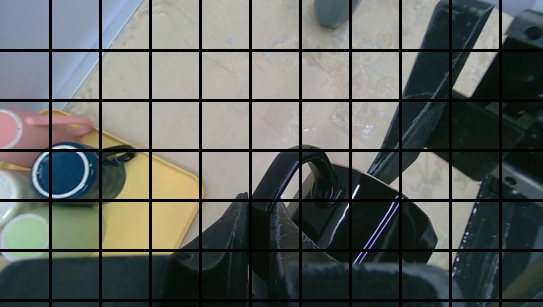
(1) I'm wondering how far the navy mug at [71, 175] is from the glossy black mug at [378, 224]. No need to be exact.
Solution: roughly 0.39 m
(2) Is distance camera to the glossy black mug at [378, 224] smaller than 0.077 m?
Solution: no
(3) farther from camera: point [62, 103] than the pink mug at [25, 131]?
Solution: yes
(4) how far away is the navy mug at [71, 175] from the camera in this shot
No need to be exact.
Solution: roughly 0.36 m
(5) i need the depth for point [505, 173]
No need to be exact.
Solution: roughly 0.16 m
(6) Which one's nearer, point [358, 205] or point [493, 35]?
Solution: point [358, 205]
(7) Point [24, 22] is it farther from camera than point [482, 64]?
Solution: no
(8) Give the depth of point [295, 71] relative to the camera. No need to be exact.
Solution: roughly 0.50 m
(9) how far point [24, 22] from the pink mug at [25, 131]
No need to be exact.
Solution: roughly 0.16 m
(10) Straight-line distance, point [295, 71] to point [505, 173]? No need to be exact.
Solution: roughly 0.39 m
